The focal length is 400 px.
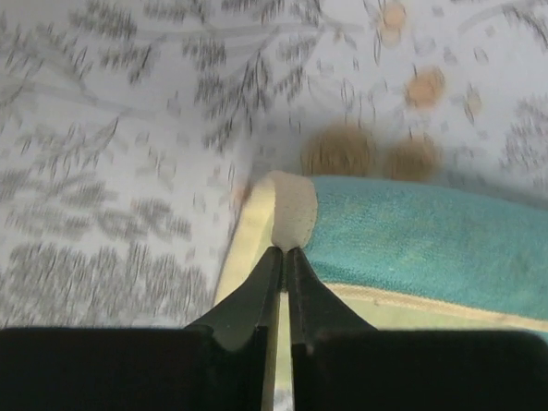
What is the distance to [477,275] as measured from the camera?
17.7 centimetres

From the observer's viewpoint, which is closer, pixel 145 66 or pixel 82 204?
pixel 145 66

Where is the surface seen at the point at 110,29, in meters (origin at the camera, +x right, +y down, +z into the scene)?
(-0.066, -0.072, 0.163)

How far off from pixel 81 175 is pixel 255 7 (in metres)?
0.110

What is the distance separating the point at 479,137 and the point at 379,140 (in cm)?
5.8

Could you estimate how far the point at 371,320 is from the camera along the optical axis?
201mm

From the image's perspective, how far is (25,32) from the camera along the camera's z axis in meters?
0.159

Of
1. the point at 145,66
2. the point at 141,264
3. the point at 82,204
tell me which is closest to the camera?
the point at 145,66

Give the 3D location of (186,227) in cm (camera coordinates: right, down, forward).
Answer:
(-4.6, 1.2, 21.1)

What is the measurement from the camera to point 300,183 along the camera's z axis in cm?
15.9

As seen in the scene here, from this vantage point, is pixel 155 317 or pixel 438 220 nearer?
pixel 438 220

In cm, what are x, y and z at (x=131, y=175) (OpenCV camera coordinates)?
(-6.8, -1.5, 19.3)

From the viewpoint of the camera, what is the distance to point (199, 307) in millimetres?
237

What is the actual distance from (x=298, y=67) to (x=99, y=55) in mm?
85

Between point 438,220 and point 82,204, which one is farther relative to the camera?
point 82,204

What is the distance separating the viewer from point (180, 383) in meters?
0.032

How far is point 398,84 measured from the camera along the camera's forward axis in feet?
0.629

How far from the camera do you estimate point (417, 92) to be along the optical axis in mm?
195

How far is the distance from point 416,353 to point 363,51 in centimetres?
17.4

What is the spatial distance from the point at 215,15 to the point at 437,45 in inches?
4.11

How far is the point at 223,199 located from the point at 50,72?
93 mm

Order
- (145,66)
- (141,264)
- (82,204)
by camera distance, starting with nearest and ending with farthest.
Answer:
(145,66), (82,204), (141,264)

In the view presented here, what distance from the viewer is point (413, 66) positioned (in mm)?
188
